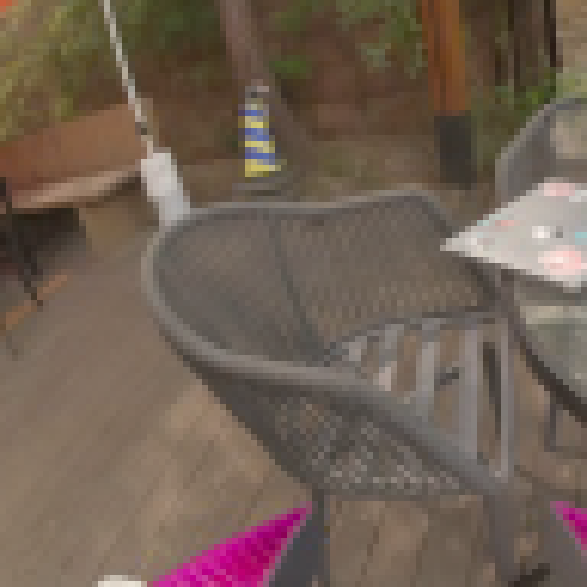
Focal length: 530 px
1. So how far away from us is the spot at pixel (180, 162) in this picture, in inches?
163.7 inches
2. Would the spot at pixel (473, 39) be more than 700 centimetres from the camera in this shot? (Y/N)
N
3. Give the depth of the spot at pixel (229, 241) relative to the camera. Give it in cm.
107.1 centimetres
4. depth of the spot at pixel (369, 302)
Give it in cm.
120.0 centimetres
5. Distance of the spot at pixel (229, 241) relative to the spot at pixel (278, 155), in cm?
225.1 centimetres
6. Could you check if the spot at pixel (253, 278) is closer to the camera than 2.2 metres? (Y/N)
Y
